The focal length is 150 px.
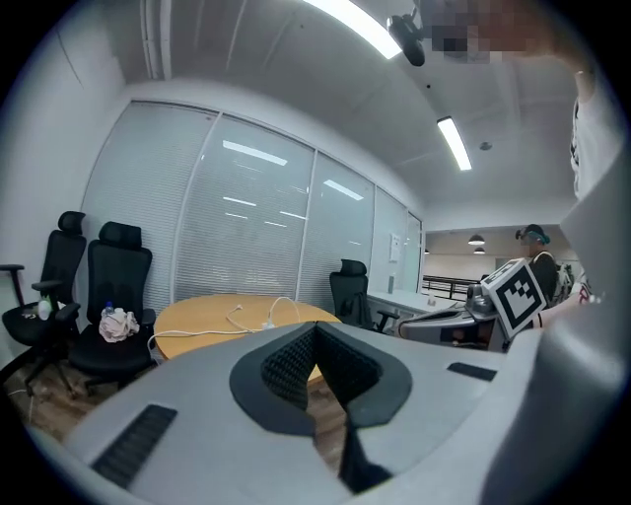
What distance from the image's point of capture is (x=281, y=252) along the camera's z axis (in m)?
1.355

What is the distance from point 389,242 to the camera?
2.296 metres

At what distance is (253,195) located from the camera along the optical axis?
121.8cm

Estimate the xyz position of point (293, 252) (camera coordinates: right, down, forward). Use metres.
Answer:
(-0.203, 0.021, 1.415)

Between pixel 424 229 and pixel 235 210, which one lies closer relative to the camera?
pixel 235 210

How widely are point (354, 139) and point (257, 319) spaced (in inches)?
101.19

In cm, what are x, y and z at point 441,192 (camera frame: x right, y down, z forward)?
(318.9, -143.7, 293.3)

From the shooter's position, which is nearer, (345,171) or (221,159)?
(221,159)

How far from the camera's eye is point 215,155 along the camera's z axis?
1.024 m

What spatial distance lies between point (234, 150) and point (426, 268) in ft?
17.861

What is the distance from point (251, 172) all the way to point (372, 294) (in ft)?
6.372

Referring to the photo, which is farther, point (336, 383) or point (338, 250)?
point (338, 250)

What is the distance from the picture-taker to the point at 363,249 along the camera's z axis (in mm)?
1923

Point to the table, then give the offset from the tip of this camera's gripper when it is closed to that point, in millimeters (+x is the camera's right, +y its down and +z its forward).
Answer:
(198, 318), offset (-566, 277, 463)

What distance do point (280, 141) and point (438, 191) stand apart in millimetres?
3850

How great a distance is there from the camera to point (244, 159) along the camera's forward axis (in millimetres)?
1156

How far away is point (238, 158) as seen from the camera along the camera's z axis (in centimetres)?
112.8

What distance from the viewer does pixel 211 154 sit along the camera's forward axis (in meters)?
1.005
